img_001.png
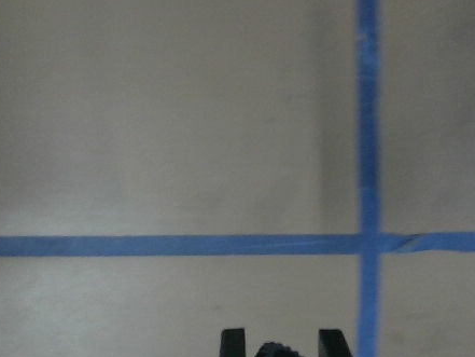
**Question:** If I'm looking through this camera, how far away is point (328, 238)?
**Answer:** 22.8 centimeters

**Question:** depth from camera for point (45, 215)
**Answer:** 22.6 centimeters

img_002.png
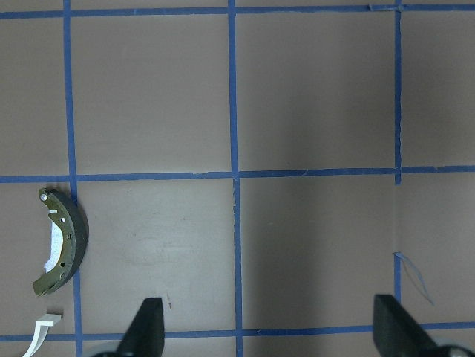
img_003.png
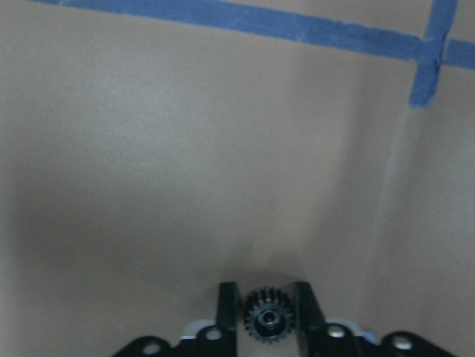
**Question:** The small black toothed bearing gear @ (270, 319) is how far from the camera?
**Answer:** 14.8 centimeters

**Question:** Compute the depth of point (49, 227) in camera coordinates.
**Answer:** 14.7 centimeters

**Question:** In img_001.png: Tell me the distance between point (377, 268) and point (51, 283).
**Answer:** 15.1 centimeters

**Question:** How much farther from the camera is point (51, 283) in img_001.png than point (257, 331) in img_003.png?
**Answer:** 8.6 centimeters

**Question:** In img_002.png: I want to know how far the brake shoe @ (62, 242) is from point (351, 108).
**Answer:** 46.5 centimeters

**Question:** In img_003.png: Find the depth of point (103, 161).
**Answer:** 14.2 centimeters

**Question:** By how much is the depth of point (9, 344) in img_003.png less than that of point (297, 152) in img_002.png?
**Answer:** 35.3 centimeters

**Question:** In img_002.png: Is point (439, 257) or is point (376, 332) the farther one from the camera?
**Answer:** point (439, 257)

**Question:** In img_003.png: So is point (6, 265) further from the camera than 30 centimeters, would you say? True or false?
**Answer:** false

